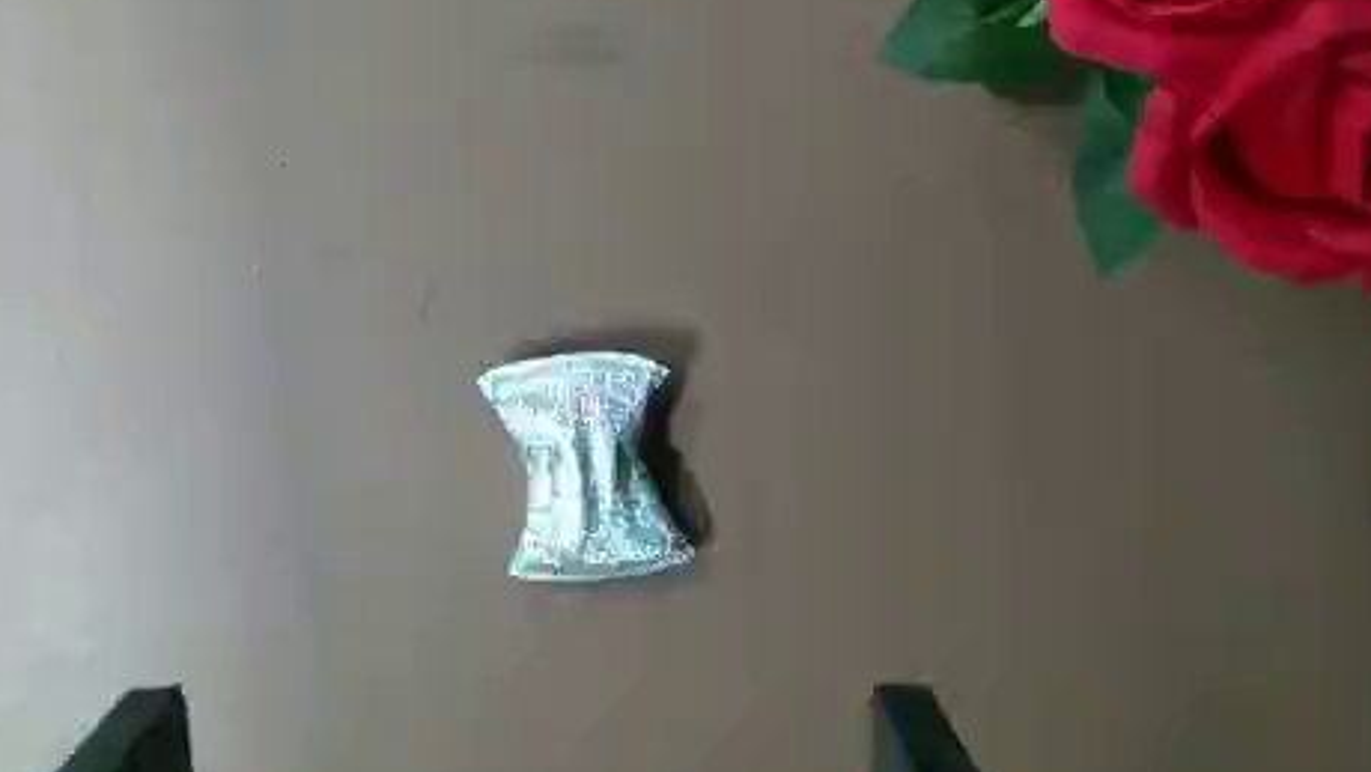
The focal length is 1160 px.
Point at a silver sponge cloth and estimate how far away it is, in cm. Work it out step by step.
Position in the image: (585, 463)
Opposite edges: (568, 355), (602, 579)
Size in pixels = √((602 − 568)² + (579 − 355)²) = 227 px
Real size ≈ 11.7 cm
Depth = focal length × real size ÷ size in pixels = 1160 × 11.7 ÷ 227 = 59.8 cm
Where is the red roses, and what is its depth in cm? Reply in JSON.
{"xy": [1315, 22], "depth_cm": 21.6}
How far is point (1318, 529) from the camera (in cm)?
59.0
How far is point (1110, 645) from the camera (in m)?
0.600
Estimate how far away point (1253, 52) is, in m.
0.222
